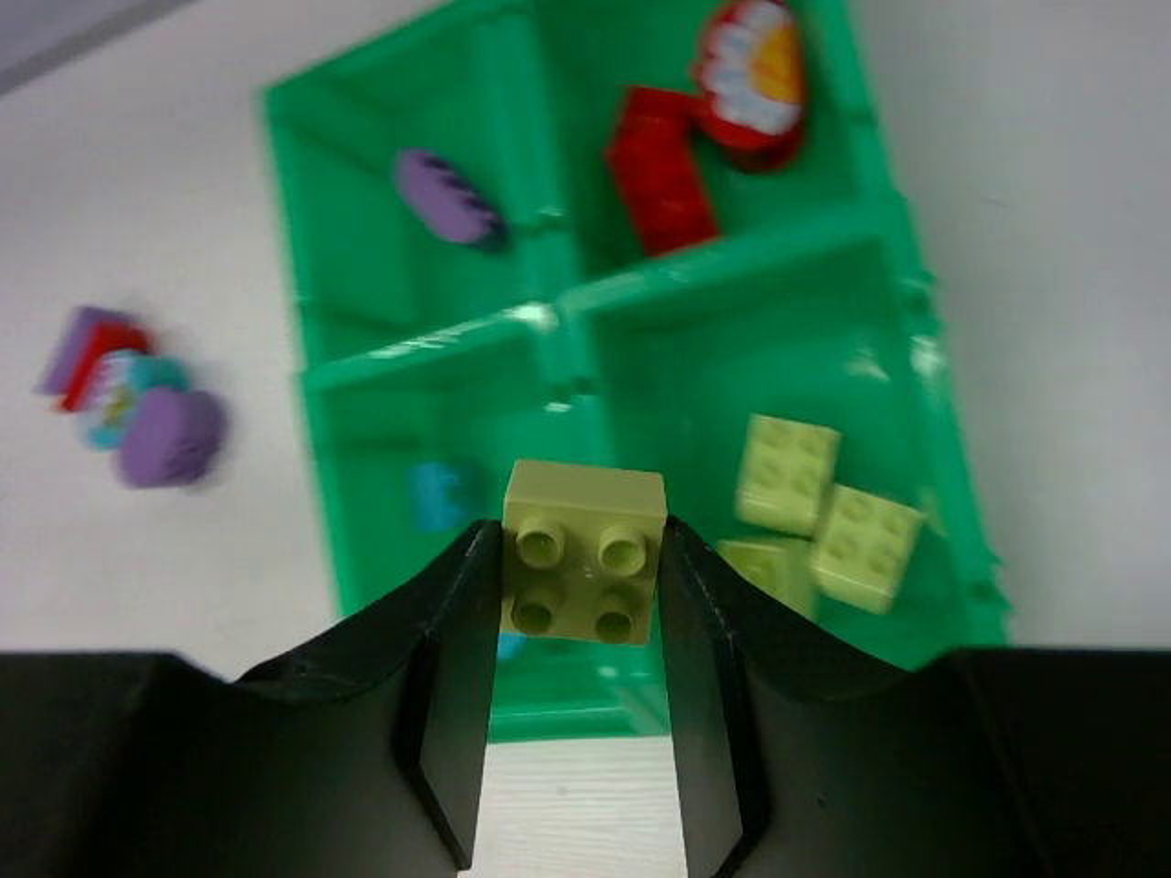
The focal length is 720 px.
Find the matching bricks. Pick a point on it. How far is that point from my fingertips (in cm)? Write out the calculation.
Where the fingertips would meet: at (579, 537), depth ≈ 14.9 cm
Matching bricks: at (805, 503), depth ≈ 28.7 cm
Forward = object depth − fingertip depth = 28.7 − 14.9 = 13.8 cm
Right of the fingertips ≈ 9.0 cm
Down from the fingertips ≈ 0.6 cm
Total distance = √(forward² + right² + down²) = √(13.8² + 9.0² + 0.6²) = 16.5 cm
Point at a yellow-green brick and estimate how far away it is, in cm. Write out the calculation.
Position in the image: (582, 549)
Opposite edges: (573, 639), (588, 466)
Size in the image = √((588 − 573)² + (639 − 466)²) = 174 px
Real size ≈ 3.5 cm
Depth = focal length × real size / size in the image = 720 × 3.5 / 174 = 14.5 cm
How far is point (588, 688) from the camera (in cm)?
31.3
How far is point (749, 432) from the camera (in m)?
0.313
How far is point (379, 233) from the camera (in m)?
0.354
